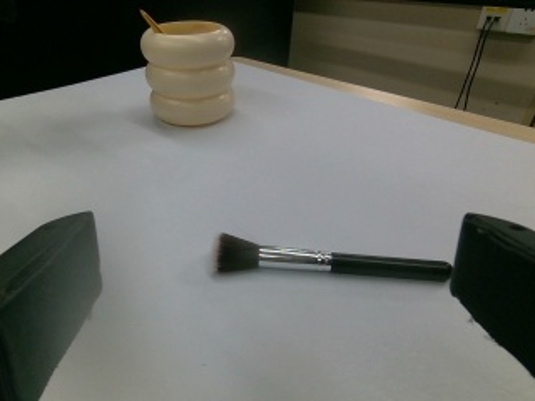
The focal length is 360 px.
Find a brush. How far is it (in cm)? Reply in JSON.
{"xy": [243, 254], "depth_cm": 23.4}
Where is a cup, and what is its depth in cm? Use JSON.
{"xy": [189, 52], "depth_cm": 36.7}
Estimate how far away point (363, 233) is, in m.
0.264
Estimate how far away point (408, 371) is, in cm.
17.8
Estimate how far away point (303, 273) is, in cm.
23.4
